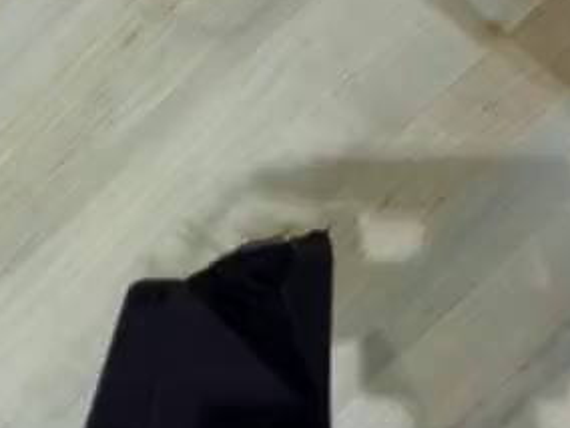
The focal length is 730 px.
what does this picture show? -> a blurry view of a pale, wood-look surface with a dark angular shape, probably part of the gripper, poking in from the bottom.
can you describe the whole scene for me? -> the camera is looking at a light surface with wood grain and plank lines running diagonally. a black, angular shape comes in from the bottom edge, and it may be the gripper. there are soft shadows and a few brighter patches around it, plus a browner area in the top right corner.
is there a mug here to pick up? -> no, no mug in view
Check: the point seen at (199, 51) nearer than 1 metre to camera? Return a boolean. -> True
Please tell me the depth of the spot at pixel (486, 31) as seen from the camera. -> 0.401 metres.
